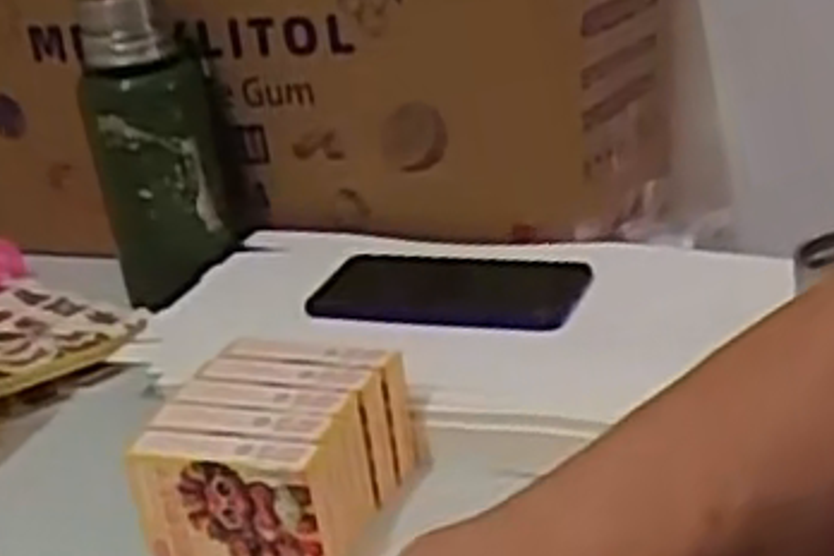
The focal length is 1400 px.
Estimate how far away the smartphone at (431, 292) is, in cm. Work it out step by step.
Edges: (321, 284), (582, 297)
Real size parallel to the image plane ≈ 15.1 cm
Size in the image = sqrt((582 - 321)^2 + (297 - 284)^2) = 261 px
Distance from the camera = focal length * real size / size in the image = 1400 * 15.1 / 261 = 81.0 cm
